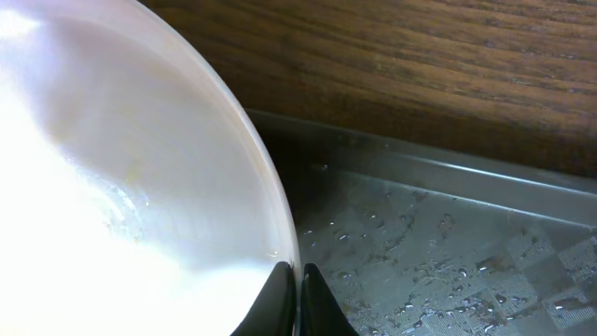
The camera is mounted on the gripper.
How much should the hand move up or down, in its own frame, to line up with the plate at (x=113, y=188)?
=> up: 1.0 centimetres
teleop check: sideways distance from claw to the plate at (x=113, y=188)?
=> left: 7.7 centimetres
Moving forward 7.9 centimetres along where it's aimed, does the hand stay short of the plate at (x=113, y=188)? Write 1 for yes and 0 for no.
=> 0
